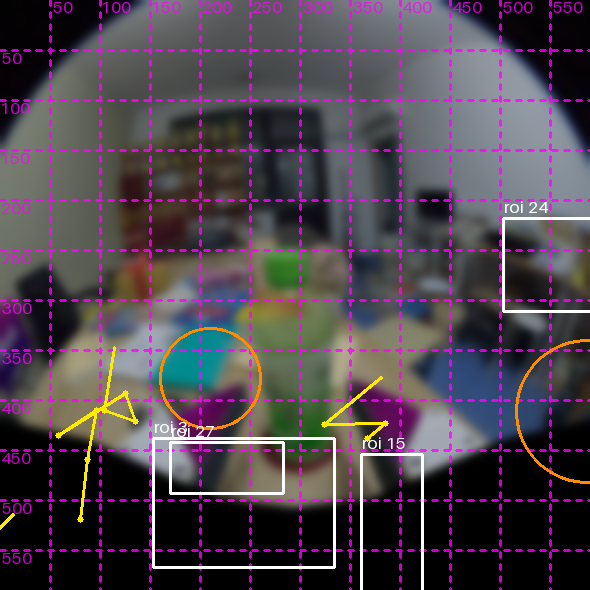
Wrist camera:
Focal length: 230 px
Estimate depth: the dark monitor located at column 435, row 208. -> The camera is 2.14m from the dark monitor located at column 435, row 208.
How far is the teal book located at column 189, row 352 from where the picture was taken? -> Its depth is about 0.39m.
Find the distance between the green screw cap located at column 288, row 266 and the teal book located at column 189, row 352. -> Somewhere around 0.34m.
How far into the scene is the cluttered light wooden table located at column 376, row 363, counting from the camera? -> About 0.36m from the camera.
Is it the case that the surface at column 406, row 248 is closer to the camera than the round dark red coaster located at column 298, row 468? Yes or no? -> No
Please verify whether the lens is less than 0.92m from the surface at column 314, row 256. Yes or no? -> Yes
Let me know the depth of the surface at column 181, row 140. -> Maybe 2.52m.
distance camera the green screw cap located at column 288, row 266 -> The camera is 0.14m from the green screw cap located at column 288, row 266.
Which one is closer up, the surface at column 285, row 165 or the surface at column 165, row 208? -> I'd say the surface at column 165, row 208.
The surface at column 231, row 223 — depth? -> It's 3.00m away.
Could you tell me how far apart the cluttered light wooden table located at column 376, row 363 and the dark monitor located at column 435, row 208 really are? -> Estimated: 2.54m.
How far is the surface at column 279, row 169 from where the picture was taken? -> Roughly 3.15m.
